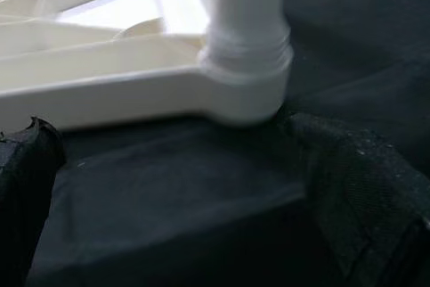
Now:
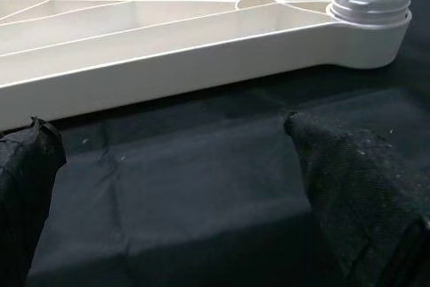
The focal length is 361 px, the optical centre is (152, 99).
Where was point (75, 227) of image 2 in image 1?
hidden
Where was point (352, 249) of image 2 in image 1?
on the gripper
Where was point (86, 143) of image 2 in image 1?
hidden
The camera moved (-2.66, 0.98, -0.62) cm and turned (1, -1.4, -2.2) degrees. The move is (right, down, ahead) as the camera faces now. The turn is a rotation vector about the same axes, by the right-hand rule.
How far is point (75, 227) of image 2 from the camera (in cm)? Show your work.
Same point in image 1: hidden, so can't triangulate
Estimated depth ≈ 15.7 cm
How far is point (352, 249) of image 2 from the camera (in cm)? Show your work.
Same point in image 1: it moves with the camera, so can't triangulate
Estimated depth ≈ 7.2 cm
